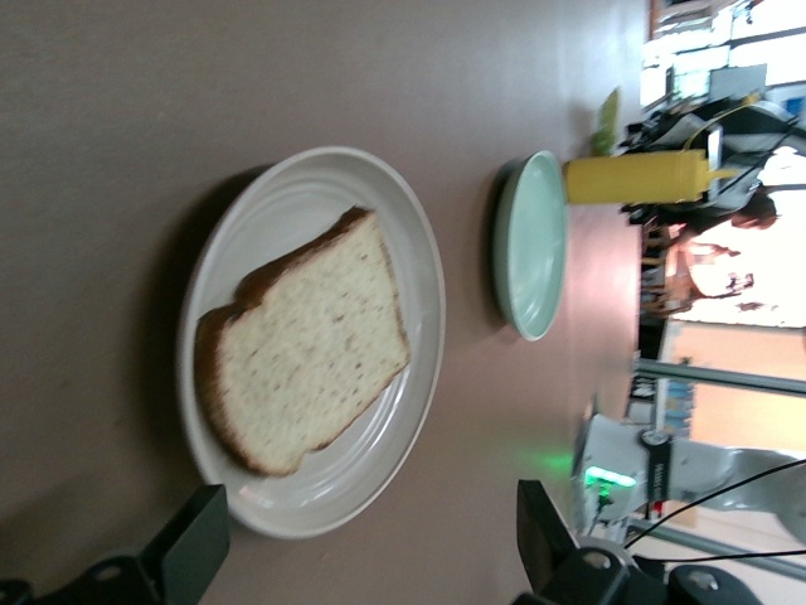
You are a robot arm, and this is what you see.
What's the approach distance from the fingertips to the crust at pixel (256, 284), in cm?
6.0
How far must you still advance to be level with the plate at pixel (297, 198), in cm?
8.1
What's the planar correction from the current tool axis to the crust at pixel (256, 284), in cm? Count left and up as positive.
(5.7, 6.8)
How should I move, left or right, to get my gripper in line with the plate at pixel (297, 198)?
left
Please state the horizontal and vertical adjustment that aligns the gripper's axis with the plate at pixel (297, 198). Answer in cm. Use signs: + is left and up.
(4.3, 10.8)
